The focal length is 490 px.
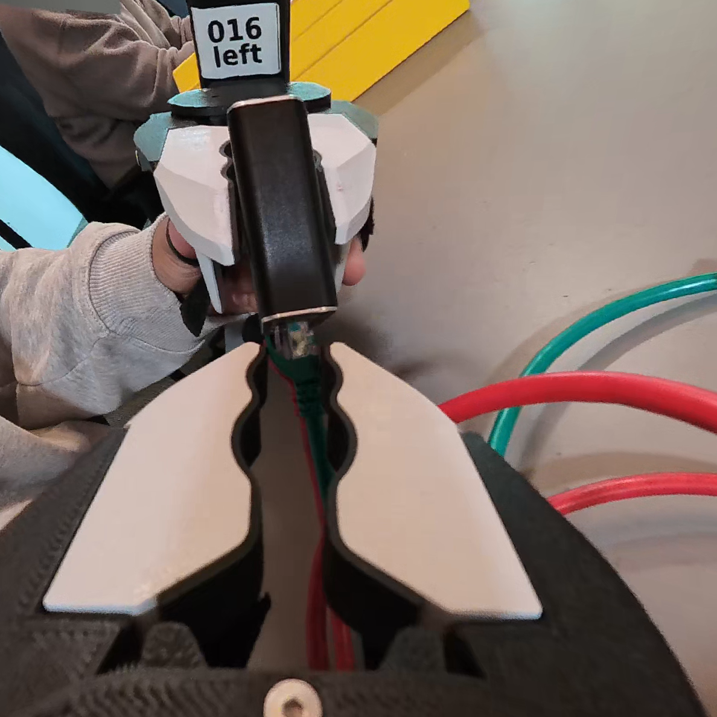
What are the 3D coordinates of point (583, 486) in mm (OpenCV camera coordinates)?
(63, 37, 150)

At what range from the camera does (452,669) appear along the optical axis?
0.211ft

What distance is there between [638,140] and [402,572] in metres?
0.262

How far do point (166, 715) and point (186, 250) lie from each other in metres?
0.208

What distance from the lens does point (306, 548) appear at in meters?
0.193

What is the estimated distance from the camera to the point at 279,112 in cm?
12.7

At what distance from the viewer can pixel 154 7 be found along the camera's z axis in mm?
1096

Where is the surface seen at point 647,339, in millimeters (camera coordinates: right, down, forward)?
(99, -6, 187)

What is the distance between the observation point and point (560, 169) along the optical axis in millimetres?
272

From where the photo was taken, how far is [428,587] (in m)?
0.068

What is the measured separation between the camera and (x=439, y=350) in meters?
0.230

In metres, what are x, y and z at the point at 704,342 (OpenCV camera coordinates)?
(0.111, -0.005, 0.177)

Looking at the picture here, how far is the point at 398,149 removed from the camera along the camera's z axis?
15.00 inches

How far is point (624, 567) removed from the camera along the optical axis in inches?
5.69
